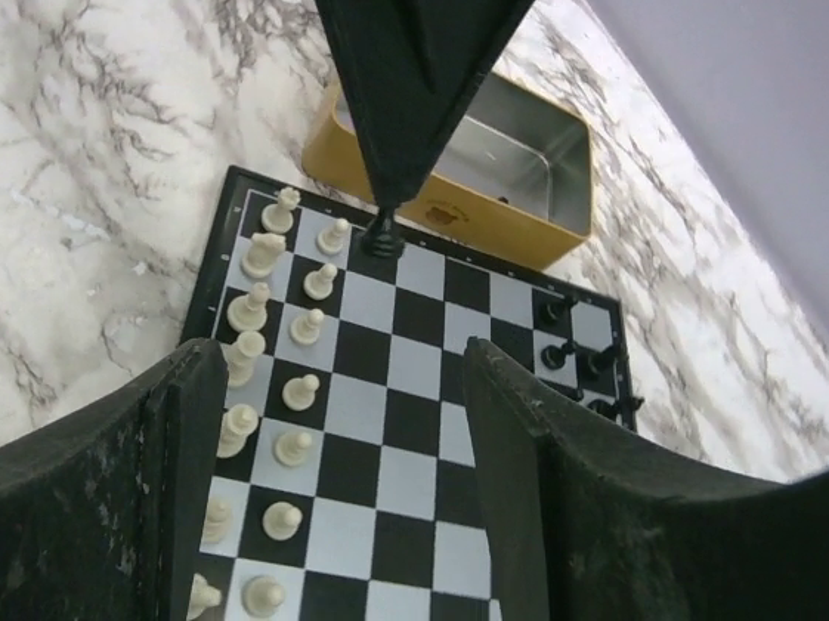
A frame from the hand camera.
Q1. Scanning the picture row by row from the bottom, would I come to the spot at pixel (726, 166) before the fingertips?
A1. No

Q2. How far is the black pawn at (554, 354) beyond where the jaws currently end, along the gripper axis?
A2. About 13.3 cm

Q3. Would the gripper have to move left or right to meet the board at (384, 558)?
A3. Right

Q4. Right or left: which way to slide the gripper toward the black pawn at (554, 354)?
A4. Right

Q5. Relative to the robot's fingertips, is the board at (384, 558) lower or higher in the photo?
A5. Lower

